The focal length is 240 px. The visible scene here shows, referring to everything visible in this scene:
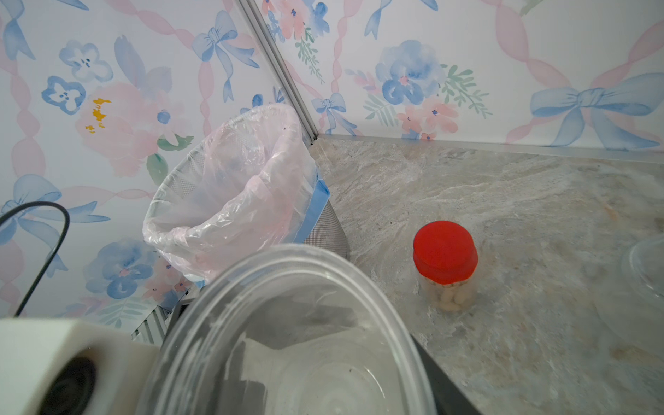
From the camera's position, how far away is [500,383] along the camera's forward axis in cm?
30.1

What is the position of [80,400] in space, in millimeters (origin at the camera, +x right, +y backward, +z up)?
(-72, -62, -51)

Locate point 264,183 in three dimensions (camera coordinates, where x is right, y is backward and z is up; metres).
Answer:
(-0.075, -0.255, 0.024)

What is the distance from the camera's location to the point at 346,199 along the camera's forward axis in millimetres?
611

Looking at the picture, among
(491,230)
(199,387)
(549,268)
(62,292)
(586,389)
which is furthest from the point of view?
(62,292)

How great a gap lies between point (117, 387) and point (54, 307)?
0.70 metres

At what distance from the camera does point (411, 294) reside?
406 mm

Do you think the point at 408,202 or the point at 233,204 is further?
the point at 408,202

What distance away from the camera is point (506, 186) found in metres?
0.46

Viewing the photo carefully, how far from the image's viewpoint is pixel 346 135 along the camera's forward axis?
0.81m

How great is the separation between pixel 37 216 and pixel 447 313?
0.78m

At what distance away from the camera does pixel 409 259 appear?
44.6 centimetres

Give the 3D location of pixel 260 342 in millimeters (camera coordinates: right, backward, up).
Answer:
(-29, -94, -51)

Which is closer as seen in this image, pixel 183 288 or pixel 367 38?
pixel 367 38

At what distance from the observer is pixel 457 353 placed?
1.098ft

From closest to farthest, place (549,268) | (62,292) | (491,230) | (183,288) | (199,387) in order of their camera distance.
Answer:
(199,387), (549,268), (491,230), (62,292), (183,288)

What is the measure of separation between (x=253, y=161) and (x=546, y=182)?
52.6cm

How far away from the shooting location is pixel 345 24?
55.3 cm

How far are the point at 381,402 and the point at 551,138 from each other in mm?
591

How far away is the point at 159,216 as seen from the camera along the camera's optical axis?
340 mm

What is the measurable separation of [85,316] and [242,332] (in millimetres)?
730

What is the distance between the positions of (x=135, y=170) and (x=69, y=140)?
11.9cm

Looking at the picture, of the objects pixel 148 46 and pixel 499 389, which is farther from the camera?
pixel 148 46
